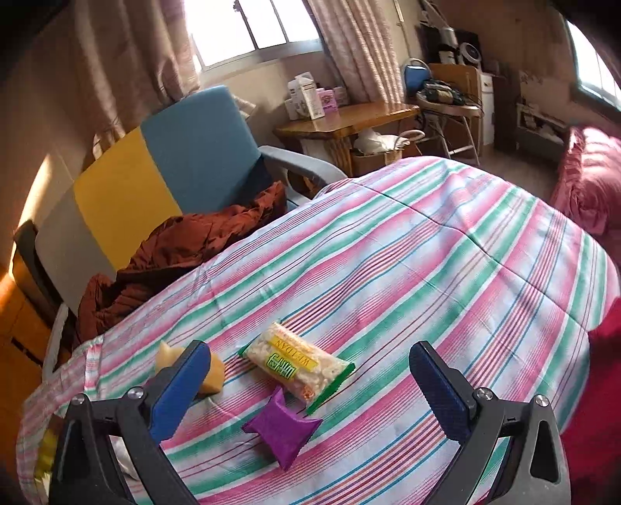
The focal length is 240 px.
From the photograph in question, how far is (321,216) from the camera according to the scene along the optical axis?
400 mm

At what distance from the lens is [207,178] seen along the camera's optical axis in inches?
30.82

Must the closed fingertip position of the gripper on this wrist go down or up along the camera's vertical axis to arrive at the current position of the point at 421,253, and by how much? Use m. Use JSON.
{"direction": "up", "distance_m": 0.060}

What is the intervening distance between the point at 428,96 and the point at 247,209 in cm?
140.3

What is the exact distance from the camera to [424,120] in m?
1.19

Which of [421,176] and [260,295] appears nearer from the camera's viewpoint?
[260,295]

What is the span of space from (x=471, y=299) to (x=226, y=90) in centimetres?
102.3

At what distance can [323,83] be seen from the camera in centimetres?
104.6

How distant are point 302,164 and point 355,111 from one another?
566 millimetres

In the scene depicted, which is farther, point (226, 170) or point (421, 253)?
point (226, 170)

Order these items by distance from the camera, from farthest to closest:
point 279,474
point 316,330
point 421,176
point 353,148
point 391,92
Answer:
point 391,92, point 353,148, point 421,176, point 316,330, point 279,474

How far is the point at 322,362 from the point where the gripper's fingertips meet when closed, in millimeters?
92

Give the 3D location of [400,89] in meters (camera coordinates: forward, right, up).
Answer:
(1.074, 0.560, 1.124)

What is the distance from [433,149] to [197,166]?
1.49 m

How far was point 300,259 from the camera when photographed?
0.34 metres

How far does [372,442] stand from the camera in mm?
158

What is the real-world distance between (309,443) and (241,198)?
0.86m

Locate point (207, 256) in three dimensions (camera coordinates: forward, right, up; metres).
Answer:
(0.432, -0.196, 0.031)

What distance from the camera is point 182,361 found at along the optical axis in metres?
0.09

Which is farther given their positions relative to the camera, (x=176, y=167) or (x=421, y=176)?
(x=176, y=167)

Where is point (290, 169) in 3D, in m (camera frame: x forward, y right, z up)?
(0.681, -0.057, 0.311)

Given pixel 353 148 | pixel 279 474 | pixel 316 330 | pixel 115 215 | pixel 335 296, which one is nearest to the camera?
pixel 279 474

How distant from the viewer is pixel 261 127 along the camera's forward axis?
1056mm

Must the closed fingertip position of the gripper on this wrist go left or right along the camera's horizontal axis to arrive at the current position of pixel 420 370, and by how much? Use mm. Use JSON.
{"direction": "right", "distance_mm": 50}

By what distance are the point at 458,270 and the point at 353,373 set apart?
0.568ft

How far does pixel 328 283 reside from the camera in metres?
0.30

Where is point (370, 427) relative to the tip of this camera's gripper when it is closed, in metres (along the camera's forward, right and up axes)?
(0.039, 0.051, -0.096)
